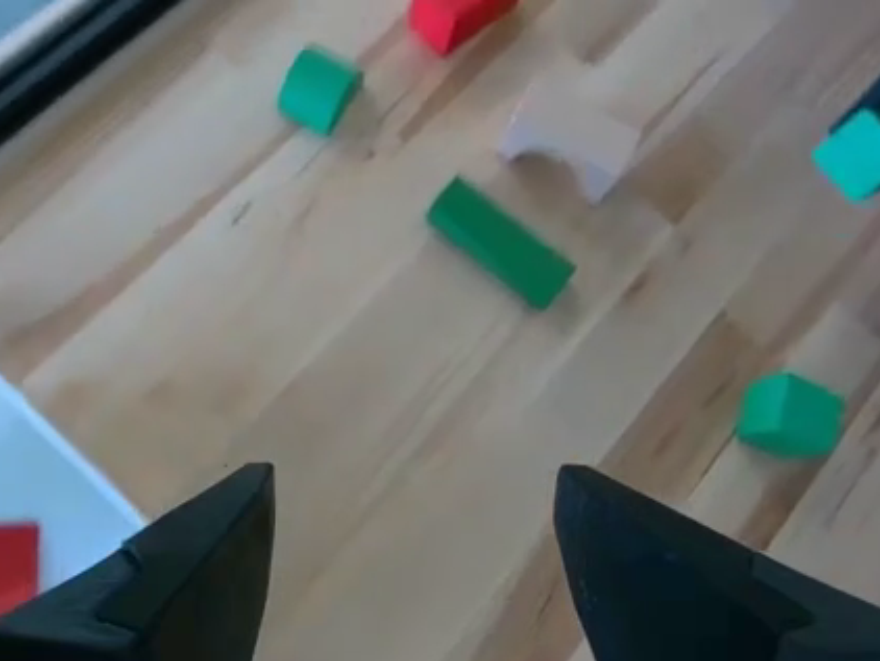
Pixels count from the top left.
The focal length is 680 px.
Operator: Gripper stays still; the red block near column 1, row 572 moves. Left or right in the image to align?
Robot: right
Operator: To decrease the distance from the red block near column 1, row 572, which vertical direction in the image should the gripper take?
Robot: down
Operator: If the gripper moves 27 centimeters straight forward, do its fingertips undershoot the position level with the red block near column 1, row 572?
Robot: no
